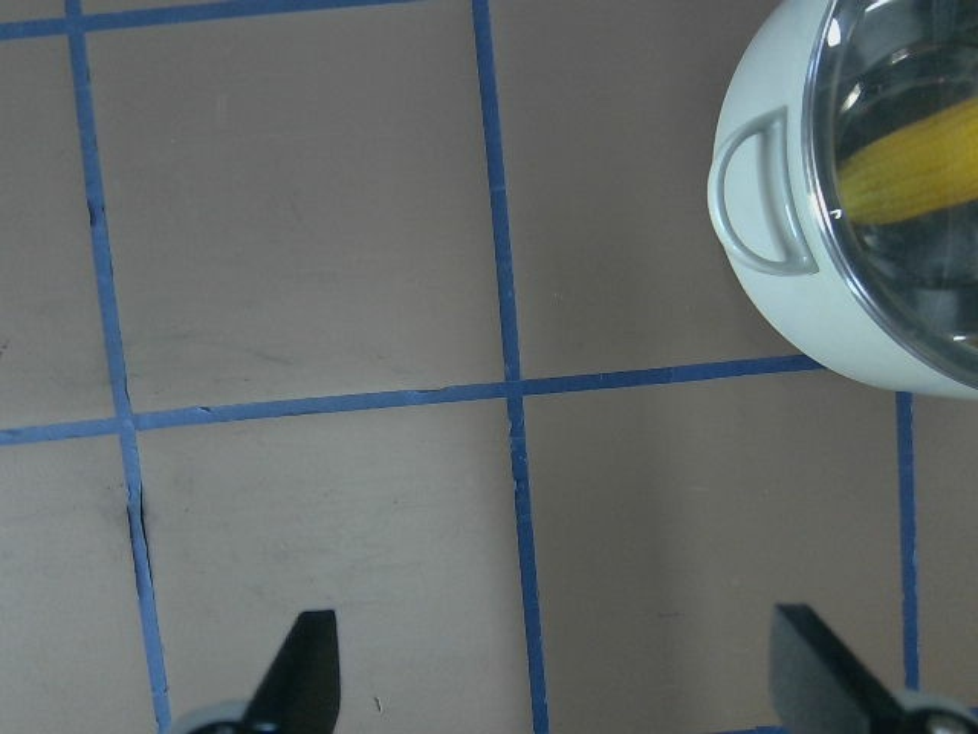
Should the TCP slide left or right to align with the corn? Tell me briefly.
Confirmed: right.
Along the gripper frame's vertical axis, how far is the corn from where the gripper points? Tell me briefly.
It's 133 mm up.
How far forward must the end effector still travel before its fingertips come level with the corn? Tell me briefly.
194 mm or so.
